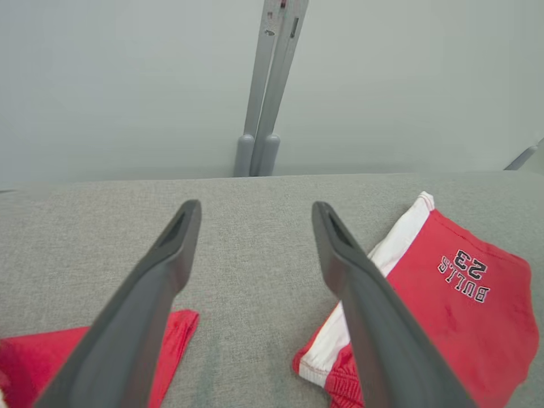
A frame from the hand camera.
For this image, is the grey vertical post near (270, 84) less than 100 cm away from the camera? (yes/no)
Yes
